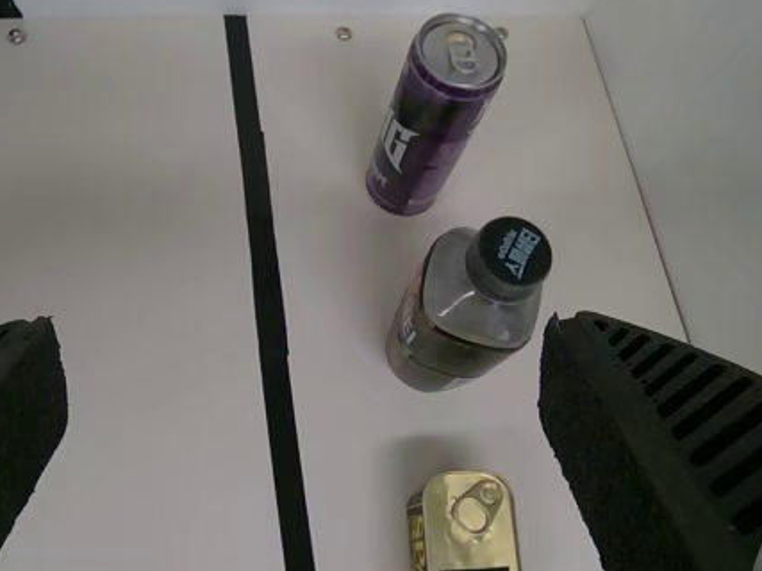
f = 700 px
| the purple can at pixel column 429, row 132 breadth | 5.2 centimeters |
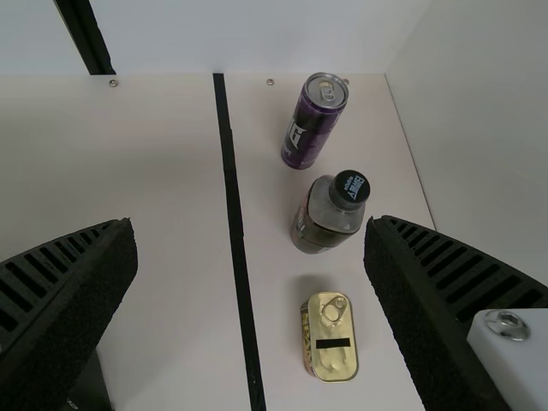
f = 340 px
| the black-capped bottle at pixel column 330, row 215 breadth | 6.8 centimeters |
